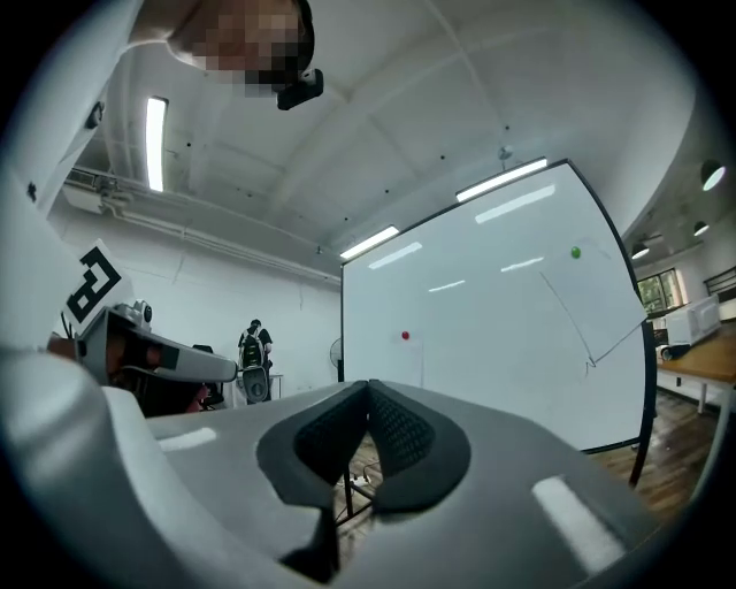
| straight-line distance the spot at (276, 237) to the red magnet near (404, 336) (metres) | 3.3 |
| nearer item, the red magnet near (404, 336) vs the spot at (490, 311) | spot at (490, 311) |
| which nearer the spot at (276, 237) or the spot at (327, 137) | spot at (327, 137) |
| d(the spot at (327, 137), the spot at (490, 311)) (metres) | 2.7 |
| the spot at (493, 155) distance from viewpoint (metres) | 1.9 |
| more remote of the spot at (459, 167) and the spot at (358, 262) | spot at (459, 167) |
| 3D distance between the spot at (493, 155) and the spot at (222, 304) (metres) | 5.0 |
| real distance the spot at (459, 167) to the spot at (358, 262) (metres) | 2.7 |
